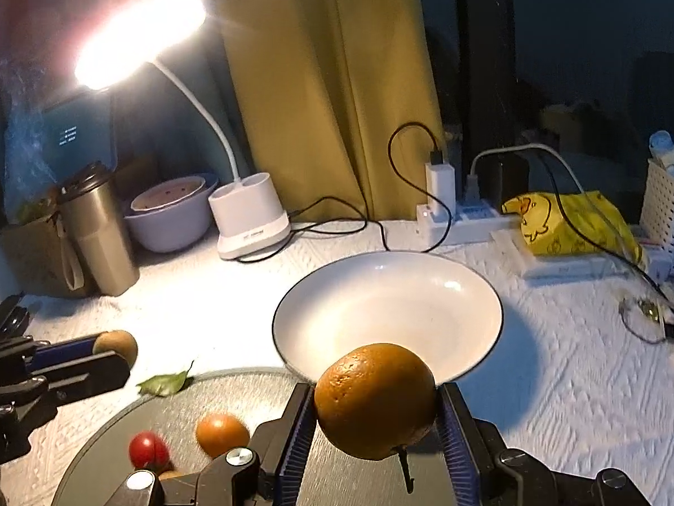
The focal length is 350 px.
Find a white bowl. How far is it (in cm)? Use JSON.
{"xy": [428, 304], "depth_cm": 29.8}
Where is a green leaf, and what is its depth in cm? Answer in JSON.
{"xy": [162, 385], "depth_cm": 24.4}
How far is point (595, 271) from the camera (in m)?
0.307
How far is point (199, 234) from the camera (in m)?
0.443
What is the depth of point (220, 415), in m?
0.188
